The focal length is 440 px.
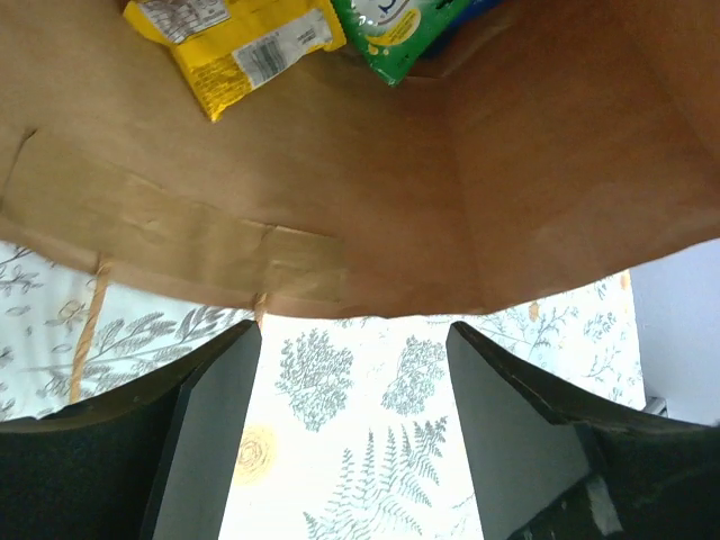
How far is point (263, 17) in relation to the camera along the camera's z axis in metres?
0.235

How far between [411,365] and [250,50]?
233 millimetres

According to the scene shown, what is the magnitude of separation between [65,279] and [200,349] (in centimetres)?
12.2

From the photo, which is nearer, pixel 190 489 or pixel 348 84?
pixel 190 489

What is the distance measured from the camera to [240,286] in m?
0.230

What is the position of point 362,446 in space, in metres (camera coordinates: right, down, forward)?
(0.000, 0.115, 0.296)

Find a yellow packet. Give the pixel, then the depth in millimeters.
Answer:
[231,45], 225 millimeters

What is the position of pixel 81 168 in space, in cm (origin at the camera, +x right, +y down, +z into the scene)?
(-12.7, -4.9, 19.5)

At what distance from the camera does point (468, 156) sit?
280mm

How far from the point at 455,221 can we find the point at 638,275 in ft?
1.855

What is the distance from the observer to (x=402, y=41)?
0.284m

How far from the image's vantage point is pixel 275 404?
0.257m

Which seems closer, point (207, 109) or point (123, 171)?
point (123, 171)

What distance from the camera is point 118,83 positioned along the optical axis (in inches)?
8.33

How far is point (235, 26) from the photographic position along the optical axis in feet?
0.740

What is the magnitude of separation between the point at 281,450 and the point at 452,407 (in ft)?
0.520

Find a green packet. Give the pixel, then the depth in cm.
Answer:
(399, 28), 27.9 cm

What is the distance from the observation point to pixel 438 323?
0.353m

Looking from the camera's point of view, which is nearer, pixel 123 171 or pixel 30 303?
pixel 30 303
